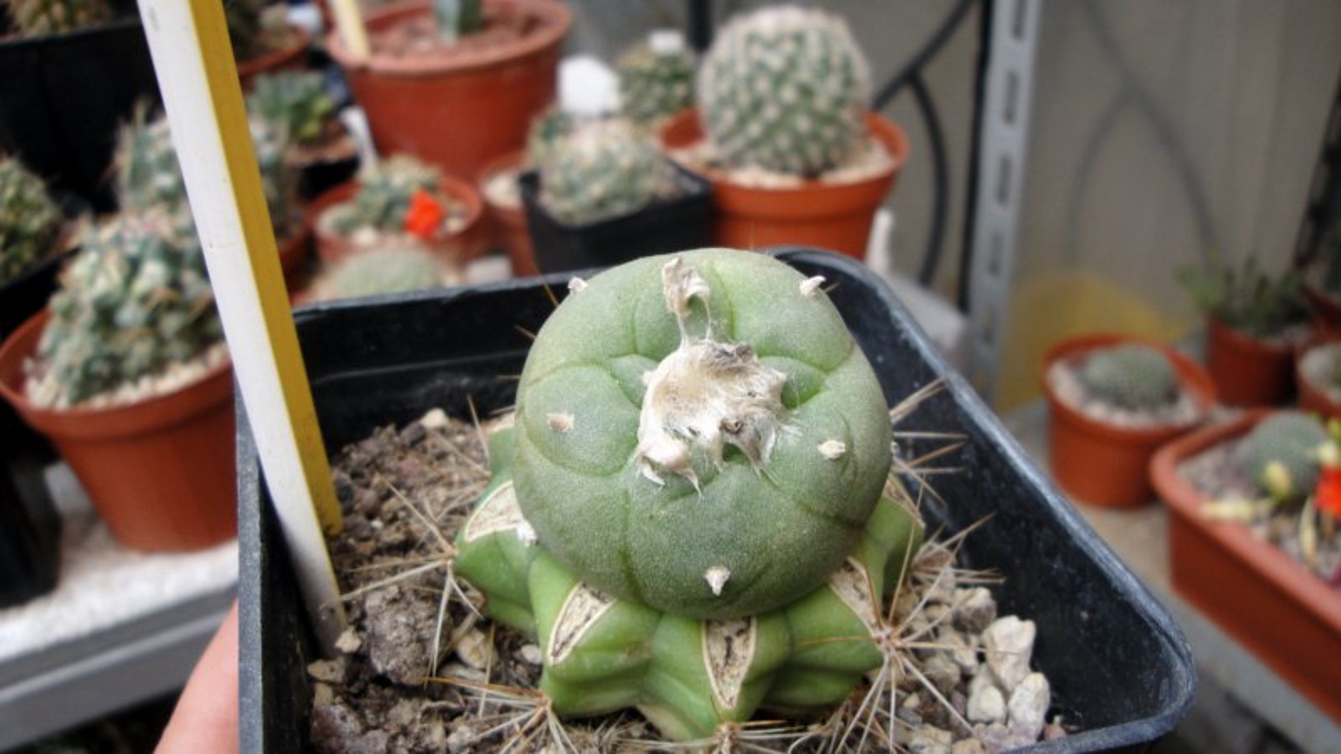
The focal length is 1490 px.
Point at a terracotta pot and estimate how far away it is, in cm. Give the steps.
Position in the image: (797, 203)
Opposite edges: (662, 143), (884, 200)
Size in the image = √((884 - 662)² + (200 - 143)²) = 229 px
Physical size ≈ 9.8 cm
Distance from the camera = focal length × physical size / size in the image = 1490 × 9.8 / 229 = 63.8 cm
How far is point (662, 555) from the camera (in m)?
0.356
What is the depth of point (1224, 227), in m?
0.759
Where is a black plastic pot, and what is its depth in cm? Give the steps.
Position in the image: (622, 228)
Opposite edges: (532, 238), (711, 215)
Size in the image = √((711 - 532)² + (238 - 215)²) = 180 px
Physical size ≈ 7.6 cm
Distance from the camera = focal length × physical size / size in the image = 1490 × 7.6 / 180 = 62.9 cm
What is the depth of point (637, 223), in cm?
61.8
